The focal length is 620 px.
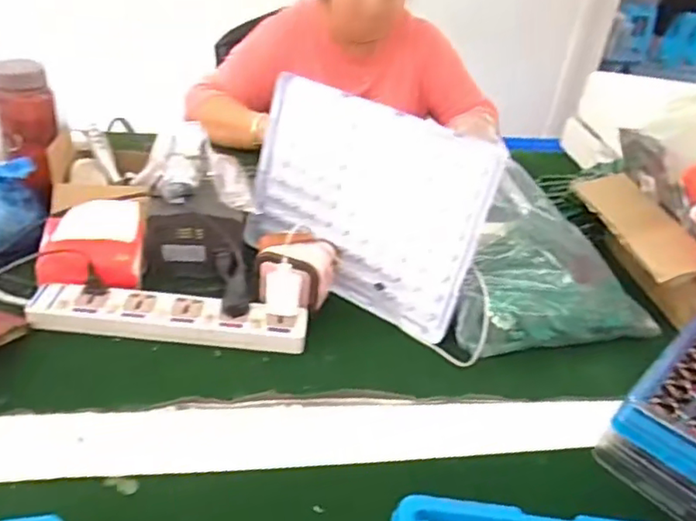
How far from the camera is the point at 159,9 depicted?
5.024 feet

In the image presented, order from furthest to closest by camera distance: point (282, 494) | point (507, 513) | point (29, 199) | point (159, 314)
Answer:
1. point (29, 199)
2. point (159, 314)
3. point (282, 494)
4. point (507, 513)

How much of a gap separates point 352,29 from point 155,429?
89.2cm

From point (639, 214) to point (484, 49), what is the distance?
1503 millimetres

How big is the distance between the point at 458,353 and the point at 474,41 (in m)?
1.753

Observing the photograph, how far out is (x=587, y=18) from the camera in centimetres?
200.1

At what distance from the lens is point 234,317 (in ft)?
2.431

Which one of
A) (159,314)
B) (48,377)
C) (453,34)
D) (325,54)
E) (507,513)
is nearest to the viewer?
(507,513)

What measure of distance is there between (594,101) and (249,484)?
1067 mm

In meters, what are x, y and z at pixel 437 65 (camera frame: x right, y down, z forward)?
(0.194, -0.422, 1.331)

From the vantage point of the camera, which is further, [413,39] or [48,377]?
[413,39]

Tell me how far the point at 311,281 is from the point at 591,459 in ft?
1.200

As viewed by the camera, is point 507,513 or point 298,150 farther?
point 298,150

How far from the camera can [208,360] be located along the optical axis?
0.706 metres

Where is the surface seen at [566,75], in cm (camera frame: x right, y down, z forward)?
(74.6, -63.0, 209.5)

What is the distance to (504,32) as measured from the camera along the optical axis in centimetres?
215.1

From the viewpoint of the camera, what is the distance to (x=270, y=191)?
0.892 meters

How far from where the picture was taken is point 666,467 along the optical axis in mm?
586

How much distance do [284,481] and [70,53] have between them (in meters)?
1.427

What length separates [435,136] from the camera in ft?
2.431

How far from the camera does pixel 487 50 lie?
2207 mm

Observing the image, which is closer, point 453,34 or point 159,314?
point 159,314

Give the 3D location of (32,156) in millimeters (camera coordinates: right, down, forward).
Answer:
(-430, -142, 840)
